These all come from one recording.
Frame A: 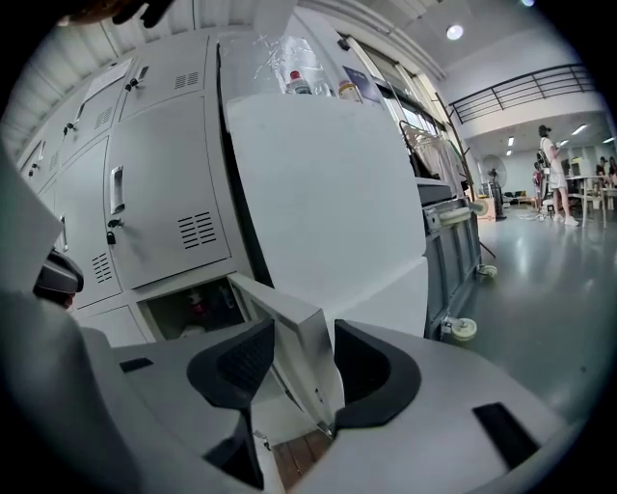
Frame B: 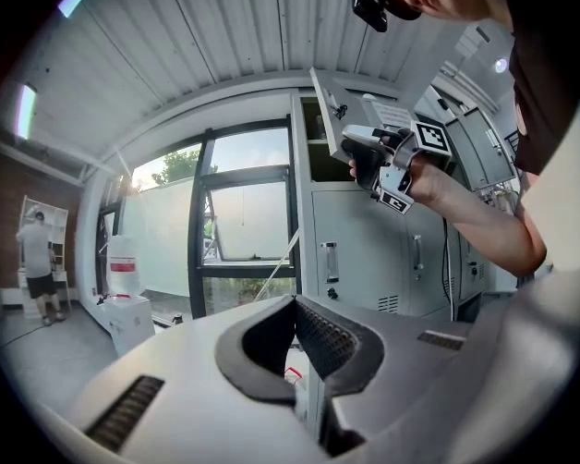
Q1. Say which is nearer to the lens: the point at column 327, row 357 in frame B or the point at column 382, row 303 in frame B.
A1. The point at column 327, row 357 in frame B

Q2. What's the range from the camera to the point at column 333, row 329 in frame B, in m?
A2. 0.066 meters

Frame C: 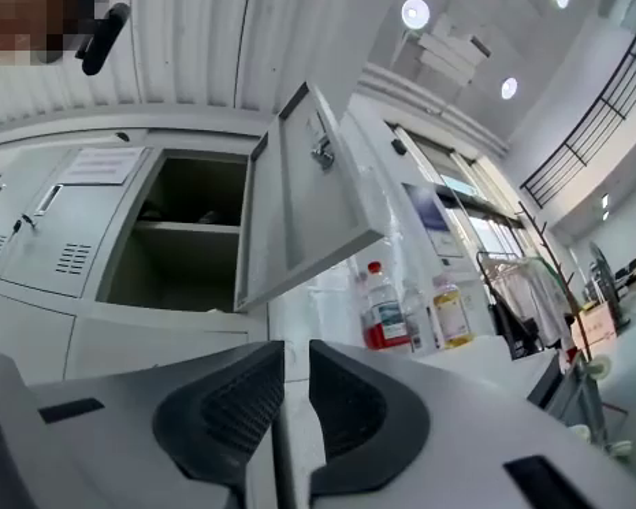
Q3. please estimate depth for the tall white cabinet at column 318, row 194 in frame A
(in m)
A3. 0.295 meters

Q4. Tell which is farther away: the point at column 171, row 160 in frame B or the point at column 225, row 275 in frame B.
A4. The point at column 171, row 160 in frame B

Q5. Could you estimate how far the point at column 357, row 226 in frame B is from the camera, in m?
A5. 0.366 meters

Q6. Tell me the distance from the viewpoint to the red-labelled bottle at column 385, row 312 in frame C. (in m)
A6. 0.426 meters

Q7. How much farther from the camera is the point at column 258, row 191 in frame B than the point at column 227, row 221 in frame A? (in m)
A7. 0.939 meters

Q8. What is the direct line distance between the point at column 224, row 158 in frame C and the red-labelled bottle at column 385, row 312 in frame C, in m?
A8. 0.558 meters

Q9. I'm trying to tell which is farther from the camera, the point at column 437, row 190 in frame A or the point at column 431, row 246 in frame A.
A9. The point at column 437, row 190 in frame A

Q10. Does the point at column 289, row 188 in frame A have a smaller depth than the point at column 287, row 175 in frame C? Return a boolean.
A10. True

